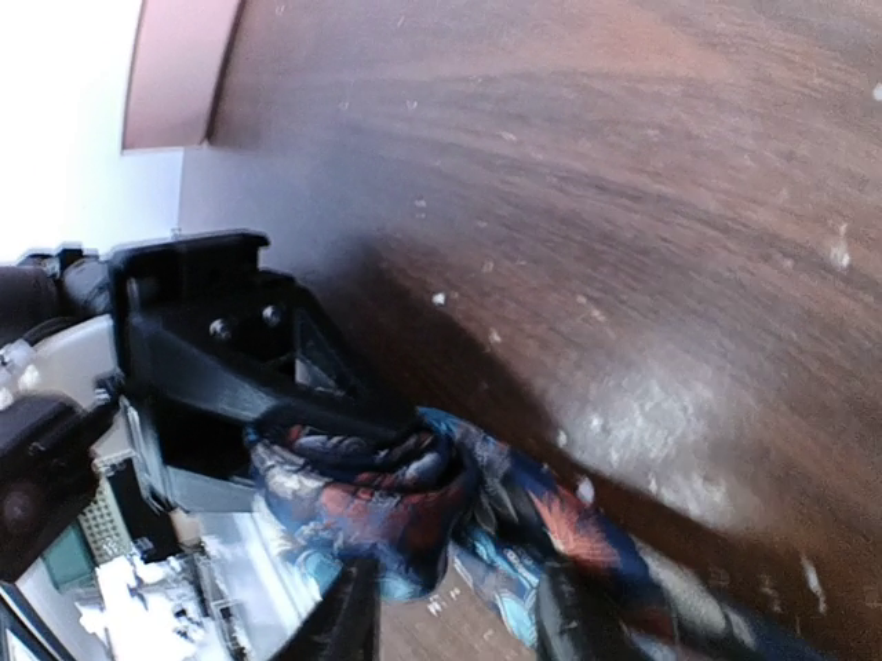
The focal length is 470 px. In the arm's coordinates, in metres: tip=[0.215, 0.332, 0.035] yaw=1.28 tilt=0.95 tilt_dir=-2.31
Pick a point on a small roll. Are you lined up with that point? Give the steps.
Small roll: at (371, 482)
Where the gripper would land if it went straight down: (495, 560)
Error right in the image ~ -0.016 m
Error up in the image ~ 0.020 m
Image right, in the arm's axes = (cos(yaw), sin(yaw)) = (cos(1.28), sin(1.28)) = (0.287, 0.958)
Image up, in the arm's axes = (-sin(yaw), cos(yaw)) = (-0.958, 0.287)
Move = error right * image right + error up * image up = -0.016 * (0.287, 0.958) + 0.020 * (-0.958, 0.287) = (-0.024, -0.010) m
Goal = tip + move = (0.215, 0.332) + (-0.024, -0.010) = (0.191, 0.322) m
Distance to move = sqrt((-0.024)**2 + (-0.010)**2) = 0.026 m
Lined up (within 0.02 m)? 0.026 >= 0.02, so no
